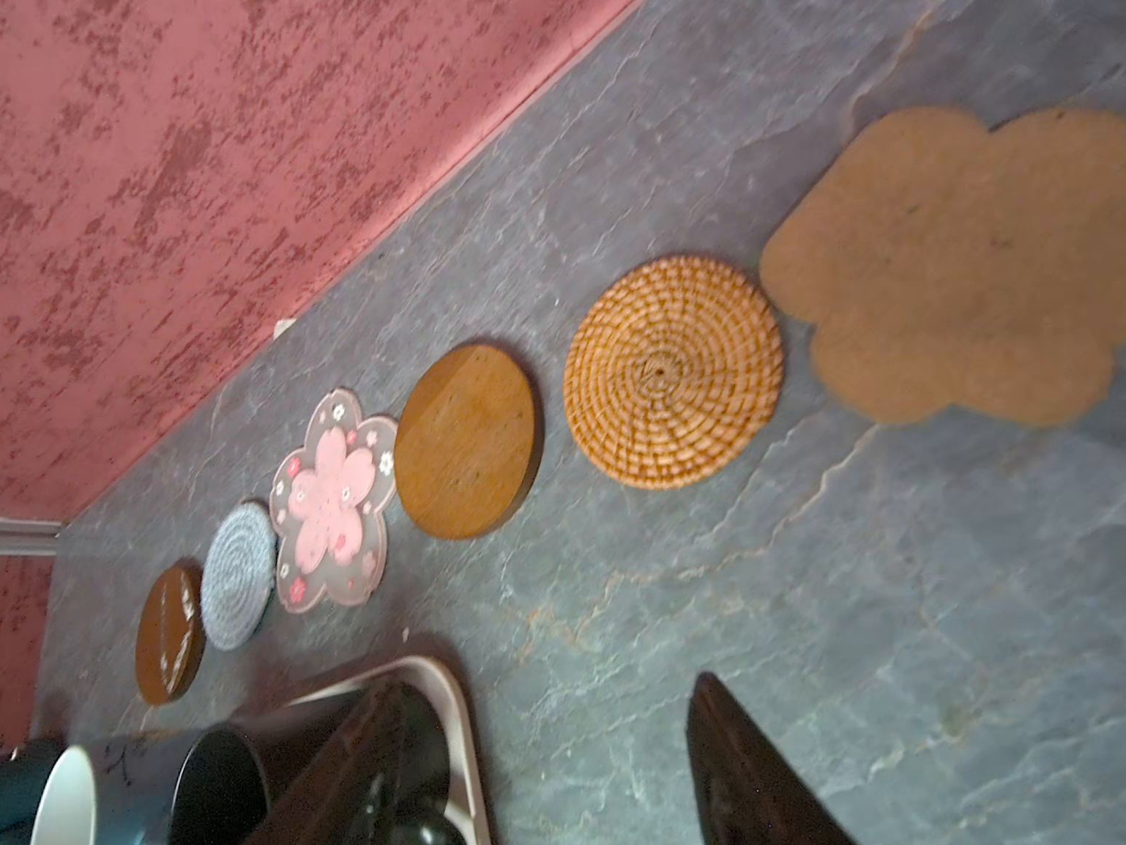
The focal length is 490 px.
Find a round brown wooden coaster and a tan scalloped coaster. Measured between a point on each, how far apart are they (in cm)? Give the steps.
Round brown wooden coaster: pixel (468, 431), depth ≈ 29.1 cm
Tan scalloped coaster: pixel (975, 258), depth ≈ 18.0 cm
Gap in the image plane ≈ 21.0 cm
Depth gap = 29.1 - 18.0 = 11.1 cm
Distance = sqrt(gap in the image plane^2 + depth gap^2) = sqrt(21.0^2 + 11.1^2) = 23.8 cm
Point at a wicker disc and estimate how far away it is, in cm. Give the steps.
Location: (673, 379)
Edges: (604, 294), (740, 450)
Size in pixels = sqrt((740 - 604)^2 + (450 - 294)^2) = 207 px
True size ≈ 10.4 cm
Depth = focal length * true size / size in pixels = 490 * 10.4 / 207 = 24.6 cm
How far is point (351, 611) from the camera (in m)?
0.330
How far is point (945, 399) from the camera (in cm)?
17.7
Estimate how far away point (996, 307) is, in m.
0.174
